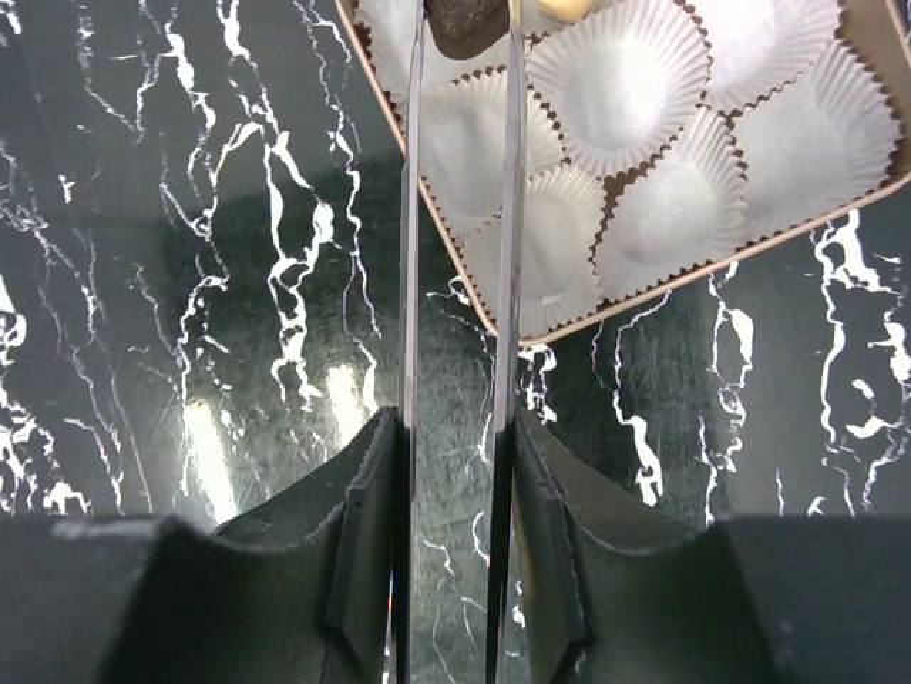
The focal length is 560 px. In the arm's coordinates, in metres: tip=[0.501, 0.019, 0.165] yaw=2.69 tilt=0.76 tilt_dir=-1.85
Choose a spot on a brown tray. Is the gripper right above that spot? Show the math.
Brown tray: at (874, 46)
Where the gripper would land: (505, 350)
Error right in the image ≈ 0.149 m
Error up in the image ≈ 0.128 m
Image right, in the arm's axes = (cos(yaw), sin(yaw)) = (cos(2.69), sin(2.69)) = (-0.900, 0.436)
Image up, in the arm's axes = (-sin(yaw), cos(yaw)) = (-0.436, -0.900)
Move = error right · image right + error up · image up = 0.149 · (-0.900, 0.436) + 0.128 · (-0.436, -0.900) = (-0.190, -0.050) m
New position = tip + move = (0.501, 0.019) + (-0.190, -0.050) = (0.311, -0.031) m
Distance to move = √((-0.190)² + (-0.050)²) = 0.196 m
Lined up (within 0.02 m)? 0.196 ≥ 0.02, so no
